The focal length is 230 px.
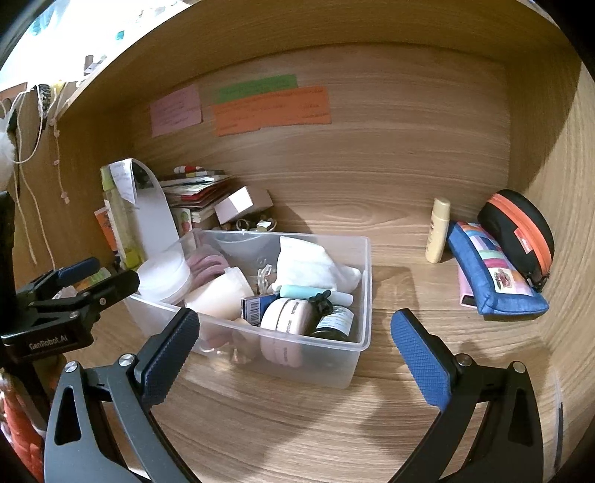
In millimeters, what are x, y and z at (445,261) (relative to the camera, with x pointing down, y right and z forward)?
(23, 248, 317)

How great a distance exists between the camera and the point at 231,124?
35.4 cm

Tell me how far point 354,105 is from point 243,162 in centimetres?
21.5

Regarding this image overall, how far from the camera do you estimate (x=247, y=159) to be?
1.242 feet

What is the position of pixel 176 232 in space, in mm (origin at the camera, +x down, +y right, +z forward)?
(-23, -188, 332)

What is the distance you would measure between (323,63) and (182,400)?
0.464m

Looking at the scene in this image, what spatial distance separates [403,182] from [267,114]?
9.65 inches

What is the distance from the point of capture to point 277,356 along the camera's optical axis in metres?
0.167

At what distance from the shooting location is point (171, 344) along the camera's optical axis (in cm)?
7.5

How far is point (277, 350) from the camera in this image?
16.2 centimetres

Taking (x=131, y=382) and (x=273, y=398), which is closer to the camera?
(x=131, y=382)

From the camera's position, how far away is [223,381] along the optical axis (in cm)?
18.7

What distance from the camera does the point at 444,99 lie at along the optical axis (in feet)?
0.776

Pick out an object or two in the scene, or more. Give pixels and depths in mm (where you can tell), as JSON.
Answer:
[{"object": "white cloth", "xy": [305, 268], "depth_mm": 240}, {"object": "clear plastic bin", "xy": [363, 268]}, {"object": "small cream bottle", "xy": [439, 230], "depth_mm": 288}, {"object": "dark small jar", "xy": [335, 321], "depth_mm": 181}, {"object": "blue pouch", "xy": [491, 275]}, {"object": "black-orange case", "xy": [521, 230]}]

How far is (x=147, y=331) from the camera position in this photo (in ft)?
0.754

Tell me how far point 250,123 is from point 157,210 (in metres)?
0.213

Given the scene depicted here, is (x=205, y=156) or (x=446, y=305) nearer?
(x=446, y=305)

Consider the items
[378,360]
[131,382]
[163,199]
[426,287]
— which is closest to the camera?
[131,382]
